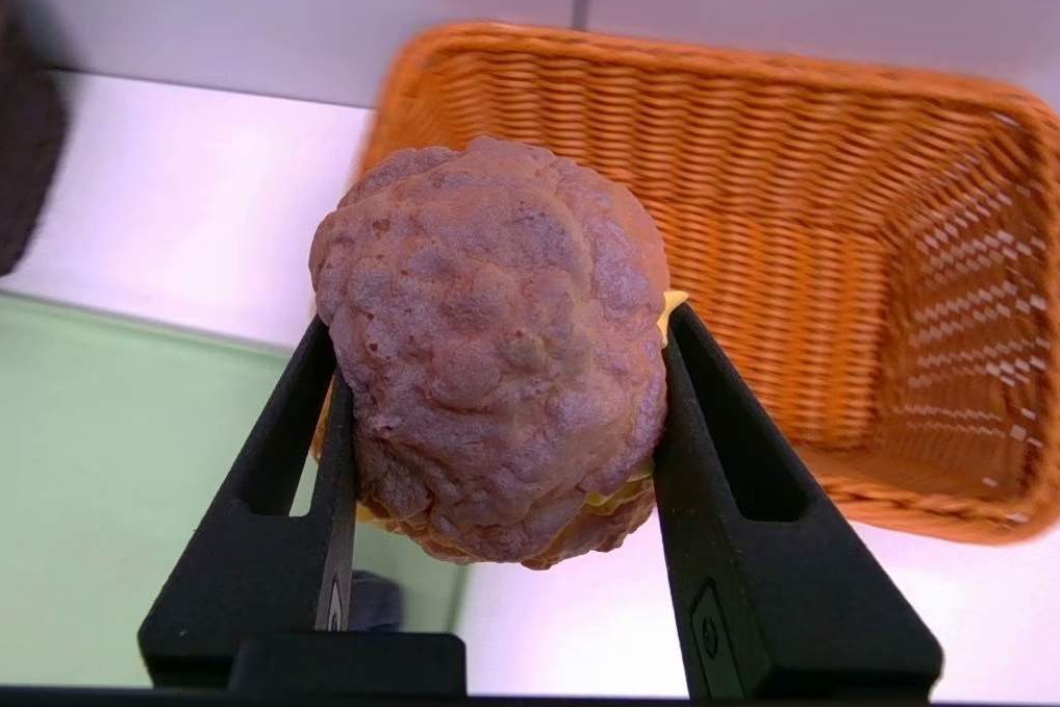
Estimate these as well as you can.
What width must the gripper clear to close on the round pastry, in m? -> 0.050 m
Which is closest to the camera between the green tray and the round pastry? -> Closer: the round pastry
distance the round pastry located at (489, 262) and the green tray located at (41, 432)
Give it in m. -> Around 0.381 m.
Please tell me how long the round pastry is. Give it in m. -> Probably 0.073 m.
